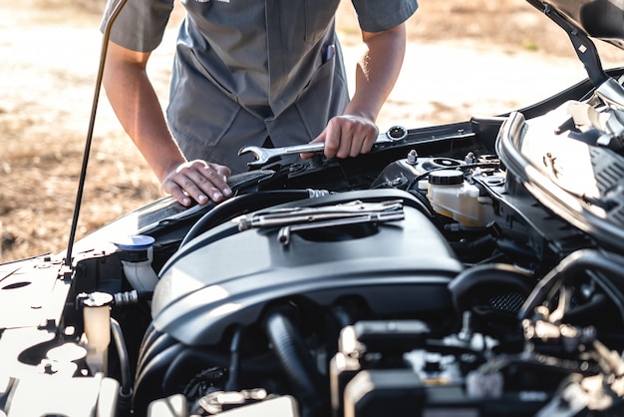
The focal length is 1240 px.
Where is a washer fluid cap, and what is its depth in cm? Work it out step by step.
Position in the image: (135, 242)
Edges: (114, 243), (155, 240)
Size in pixels = √((155 − 114)² + (243 − 240)²) = 41 px
Physical size ≈ 7.7 cm
Depth = focal length × physical size ÷ size in pixels = 1240 × 7.7 ÷ 41 = 232.9 cm
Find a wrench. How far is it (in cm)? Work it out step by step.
Position in the image: (316, 146)
Edges: (238, 154), (406, 132)
Size in pixels = √((406 − 238)² + (154 − 132)²) = 169 px
Physical size ≈ 36.2 cm
Depth = focal length × physical size ÷ size in pixels = 1240 × 36.2 ÷ 169 = 265.6 cm
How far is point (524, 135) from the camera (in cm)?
242.3
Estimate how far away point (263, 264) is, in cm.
203.4
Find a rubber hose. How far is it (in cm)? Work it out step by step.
Position in the image: (294, 357)
Edges: (271, 311), (317, 406)
Size in pixels = √((317 − 271)² + (406 − 311)²) = 106 px
Physical size ≈ 15.9 cm
Depth = focal length × physical size ÷ size in pixels = 1240 × 15.9 ÷ 106 = 186.0 cm
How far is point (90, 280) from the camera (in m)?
2.333
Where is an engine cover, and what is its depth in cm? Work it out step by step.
Position in the image: (304, 267)
Edges: (155, 291), (448, 246)
Size in pixels = √((448 − 155)² + (291 − 246)²) = 296 px
Physical size ≈ 48.3 cm
Depth = focal length × physical size ÷ size in pixels = 1240 × 48.3 ÷ 296 = 202.3 cm
